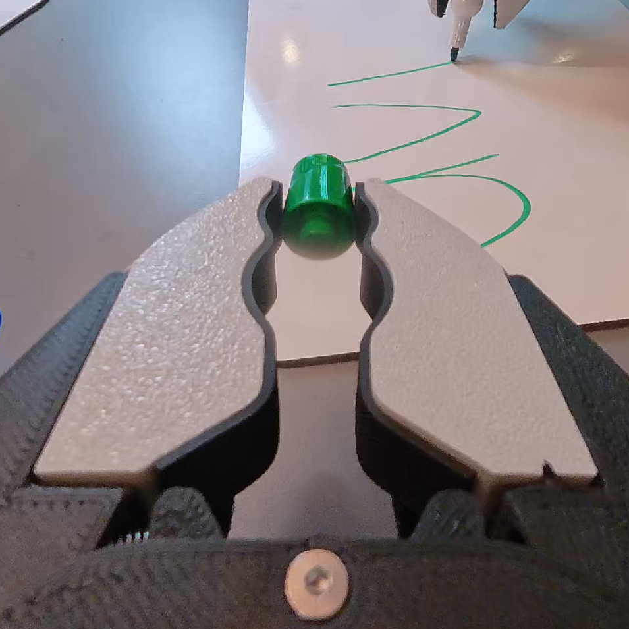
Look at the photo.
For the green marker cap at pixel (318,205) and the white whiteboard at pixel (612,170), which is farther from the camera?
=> The white whiteboard.
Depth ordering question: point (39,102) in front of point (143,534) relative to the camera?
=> No.
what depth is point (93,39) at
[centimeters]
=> 34.4cm.
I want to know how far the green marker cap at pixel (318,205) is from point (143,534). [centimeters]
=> 7.3cm.
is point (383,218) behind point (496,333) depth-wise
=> Yes.
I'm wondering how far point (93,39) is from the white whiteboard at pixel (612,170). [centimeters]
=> 33.6cm.
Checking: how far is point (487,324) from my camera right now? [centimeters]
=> 8.6cm.
